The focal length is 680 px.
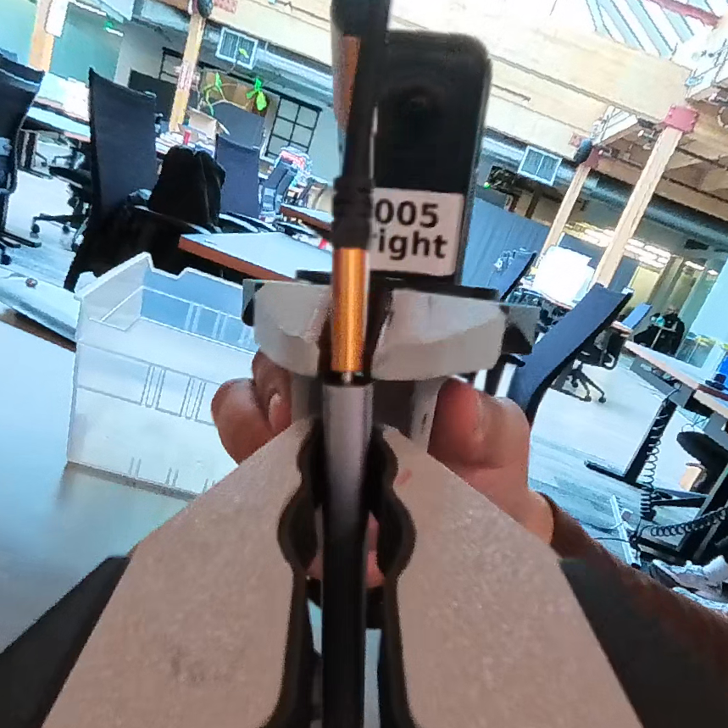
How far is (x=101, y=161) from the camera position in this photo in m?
2.12

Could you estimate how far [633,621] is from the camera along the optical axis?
0.264 ft

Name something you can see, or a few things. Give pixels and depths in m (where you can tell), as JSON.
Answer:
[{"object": "clear plastic box", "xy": [151, 373]}, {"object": "slim grey hub", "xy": [343, 558], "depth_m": 0.122}, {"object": "orange USB-C plug", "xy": [349, 311], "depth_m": 0.119}]

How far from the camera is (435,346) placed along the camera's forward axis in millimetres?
139

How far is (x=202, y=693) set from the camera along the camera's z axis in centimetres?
6.9

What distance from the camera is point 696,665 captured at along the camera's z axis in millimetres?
74

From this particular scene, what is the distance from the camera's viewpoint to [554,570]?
0.09 metres
